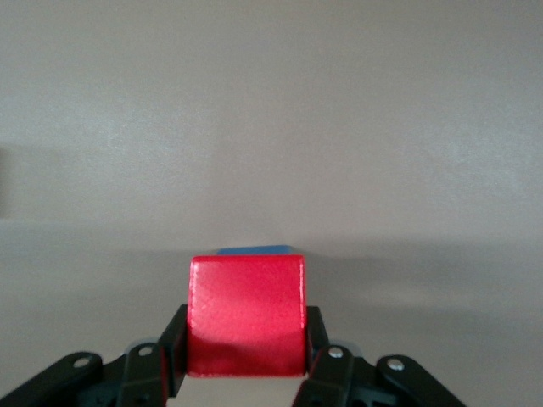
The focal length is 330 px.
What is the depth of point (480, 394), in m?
0.233
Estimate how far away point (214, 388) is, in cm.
23.7
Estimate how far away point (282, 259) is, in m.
0.139
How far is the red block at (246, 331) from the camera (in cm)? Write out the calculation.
True size ~ 4.8 cm
Endpoints: (246, 255), (246, 376)
Size in the image = 376 - 255 = 121 px
Distance = focal length * true size / size in the image = 330 * 4.8 / 121 = 13.1 cm
